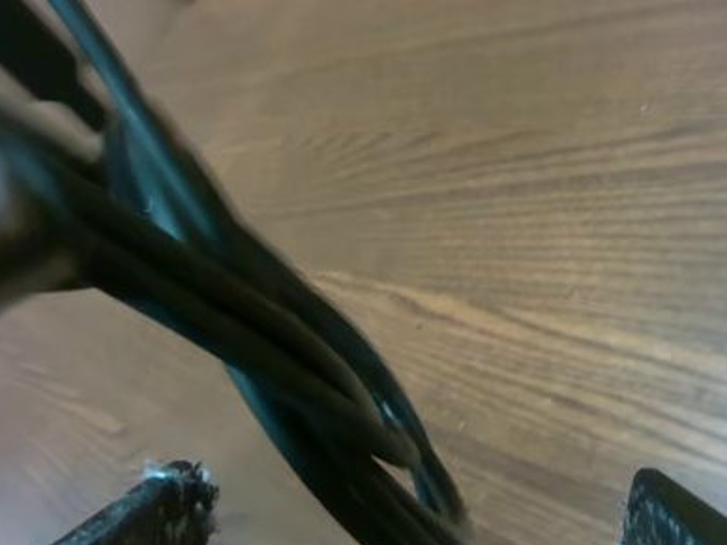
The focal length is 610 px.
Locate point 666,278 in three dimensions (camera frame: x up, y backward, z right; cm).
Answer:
(-0.3, -27.7, 14.5)

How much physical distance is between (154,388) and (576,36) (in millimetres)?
419

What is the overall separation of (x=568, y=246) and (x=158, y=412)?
13.62 inches

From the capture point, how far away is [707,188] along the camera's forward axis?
0.929ft

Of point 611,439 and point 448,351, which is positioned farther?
point 448,351

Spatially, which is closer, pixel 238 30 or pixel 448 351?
pixel 448 351

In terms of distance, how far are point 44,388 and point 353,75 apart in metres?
0.44

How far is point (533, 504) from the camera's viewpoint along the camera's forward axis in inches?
10.62

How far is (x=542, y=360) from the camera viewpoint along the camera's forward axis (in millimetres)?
300

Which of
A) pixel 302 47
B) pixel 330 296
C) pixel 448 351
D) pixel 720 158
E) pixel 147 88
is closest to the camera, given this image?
pixel 720 158

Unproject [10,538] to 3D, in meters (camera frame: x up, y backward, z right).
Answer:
(-0.228, -0.548, -0.300)

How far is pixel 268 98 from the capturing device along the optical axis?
636 millimetres

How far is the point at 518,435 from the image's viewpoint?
0.952 ft

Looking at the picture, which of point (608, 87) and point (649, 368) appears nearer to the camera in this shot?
point (649, 368)

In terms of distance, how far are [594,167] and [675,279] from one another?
89 mm

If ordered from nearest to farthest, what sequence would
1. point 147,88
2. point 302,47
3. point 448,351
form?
point 448,351, point 302,47, point 147,88

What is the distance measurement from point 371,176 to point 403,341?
0.15 m

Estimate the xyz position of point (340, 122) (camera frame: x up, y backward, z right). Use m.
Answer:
(0.128, -0.525, -0.019)

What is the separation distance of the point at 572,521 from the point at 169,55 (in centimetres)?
85.6

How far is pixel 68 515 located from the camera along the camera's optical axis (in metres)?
0.51

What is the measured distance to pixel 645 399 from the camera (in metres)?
0.26

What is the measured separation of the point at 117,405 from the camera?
539mm

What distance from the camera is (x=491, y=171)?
0.38 meters
